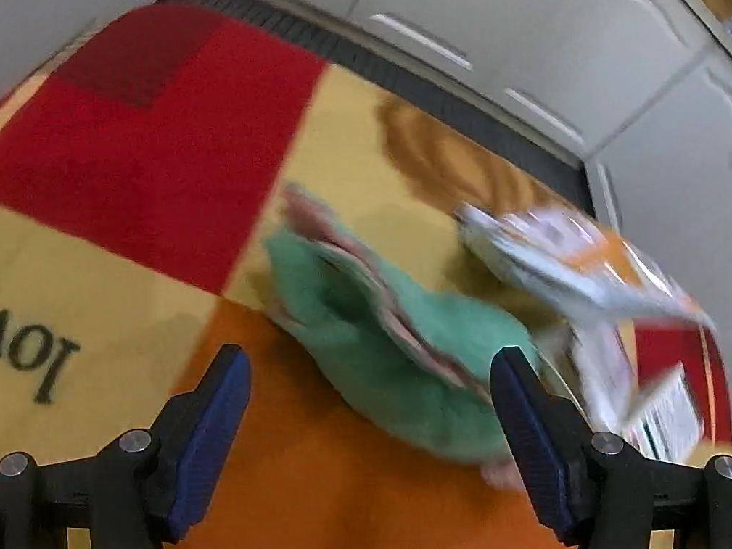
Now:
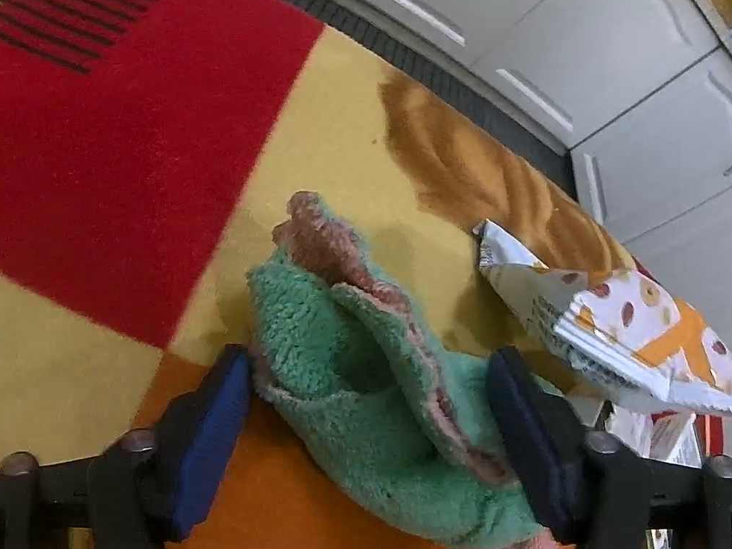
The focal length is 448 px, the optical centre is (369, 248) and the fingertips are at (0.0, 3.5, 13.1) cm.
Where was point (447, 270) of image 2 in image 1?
[433, 239]
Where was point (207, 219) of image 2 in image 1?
[243, 207]
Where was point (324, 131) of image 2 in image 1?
[331, 144]
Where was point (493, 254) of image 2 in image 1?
[472, 228]
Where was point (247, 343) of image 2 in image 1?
[271, 291]
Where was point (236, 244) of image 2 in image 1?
[267, 224]
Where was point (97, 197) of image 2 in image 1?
[161, 193]
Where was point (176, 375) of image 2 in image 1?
[227, 313]
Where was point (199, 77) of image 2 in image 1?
[231, 108]
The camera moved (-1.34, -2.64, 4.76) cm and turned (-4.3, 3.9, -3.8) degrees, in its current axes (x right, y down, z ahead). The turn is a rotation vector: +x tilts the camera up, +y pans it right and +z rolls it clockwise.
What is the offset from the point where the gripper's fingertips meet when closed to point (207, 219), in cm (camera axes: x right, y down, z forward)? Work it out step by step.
Same point in image 1: (243, 207)
Lens distortion: small
With the camera's turn undone = (243, 207) rotated by (4.3, -3.9, 3.8) degrees = (212, 162)
Disparity in y = 162 - 219 = -57 px
Pixels from centre = 162 - 248 = -86 px
Depth = (focal length × move down - pixels from centre × move ahead) / disparity = (448 × (-2.64) - (-86) × 4.76) / (-57) = (-1182.72 - (-409.36)) / (-57) = -773.36 / (-57) = 13.6 cm
Right of the camera ≈ -5.1 cm
Down from the camera ≈ -0.9 cm
From the fingertips = (right, down, depth) - fingertips = (-5.1, -0.9, 13.6) - (0.0, 3.5, 13.1) = (-5.1, -4.4, 0.5) cm
Would closing now pinch that exact spot? no
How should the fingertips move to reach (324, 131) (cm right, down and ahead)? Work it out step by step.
Same point in image 1: (331, 144)
Lens distortion: small
With the camera's turn undone = (331, 144) rotated by (4.3, -3.9, 3.8) degrees = (307, 104)
Disparity in y = 104 - 131 = -27 px
Pixels from centre = 104 - 248 = -144 px
Depth = (focal length × move down - pixels from centre × move ahead) / disparity = (448 × (-2.64) - (-144) × 4.76) / (-27) = (-1182.72 - (-685.44)) / (-27) = -497.28 / (-27) = 18.4 cm
Right of the camera = (x - centre x) × depth / focal length = (324 - 369) × 18.4 / 448 = -1.8 cm
Down from the camera = (y - centre y) × depth / focal length = (131 - 248) × 18.4 / 448 = -4.8 cm
From the fingertips = (right, down, depth) - fingertips = (-1.8, -4.8, 18.4) - (0.0, 3.5, 13.1) = (-1.8, -8.3, 5.3) cm
Would closing now pinch that exact spot? no
